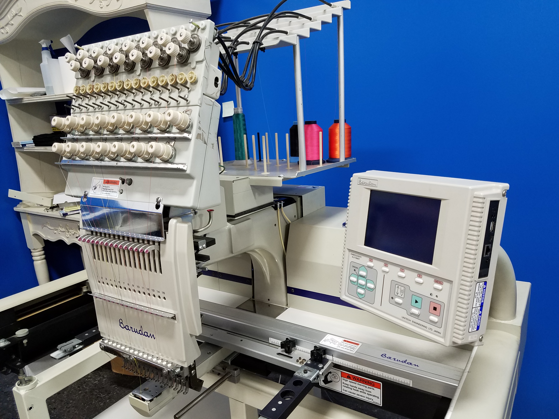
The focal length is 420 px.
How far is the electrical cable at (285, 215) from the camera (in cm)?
100.0
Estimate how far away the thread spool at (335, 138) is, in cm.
119.6
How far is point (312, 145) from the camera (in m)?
1.128
